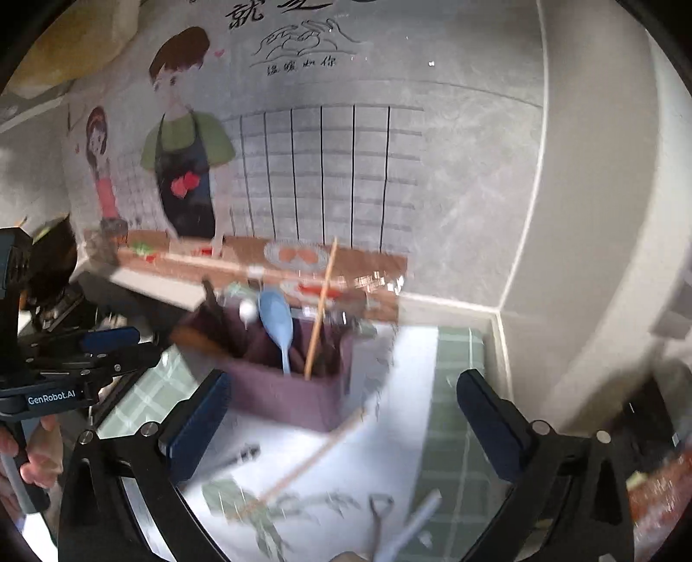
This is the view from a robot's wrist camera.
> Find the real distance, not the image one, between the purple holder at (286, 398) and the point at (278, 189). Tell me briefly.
Looks like 26.9cm.
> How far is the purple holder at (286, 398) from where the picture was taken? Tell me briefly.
About 22.9cm from the camera.
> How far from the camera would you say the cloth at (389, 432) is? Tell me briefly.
Maybe 26.3cm.
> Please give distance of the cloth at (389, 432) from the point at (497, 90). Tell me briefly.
Roughly 39.8cm.
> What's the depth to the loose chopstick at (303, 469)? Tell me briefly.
23.0cm or so.
